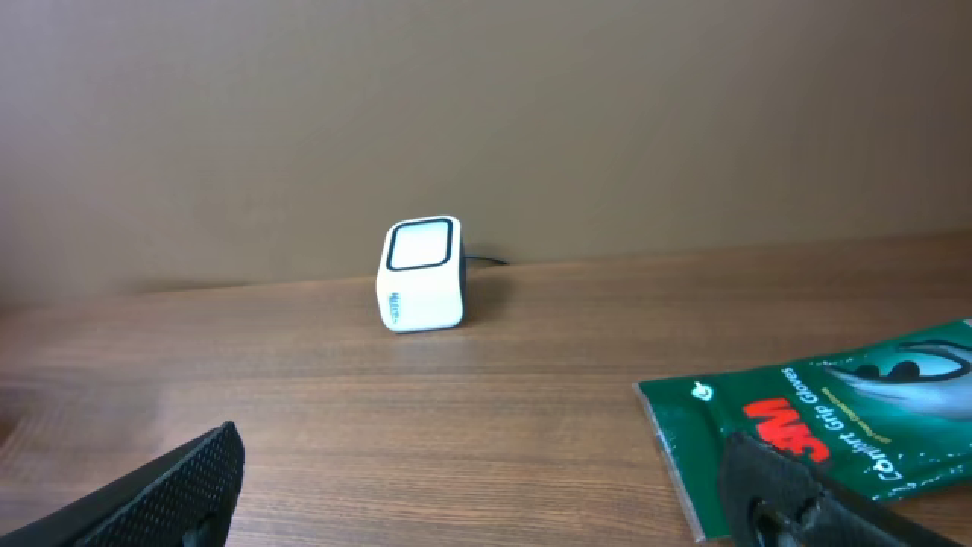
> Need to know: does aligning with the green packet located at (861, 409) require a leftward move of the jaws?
No.
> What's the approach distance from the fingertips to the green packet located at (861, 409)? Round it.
0.17 m or so.
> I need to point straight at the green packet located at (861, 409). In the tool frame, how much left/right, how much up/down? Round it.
You'd move 0.24 m right and 0.13 m down.
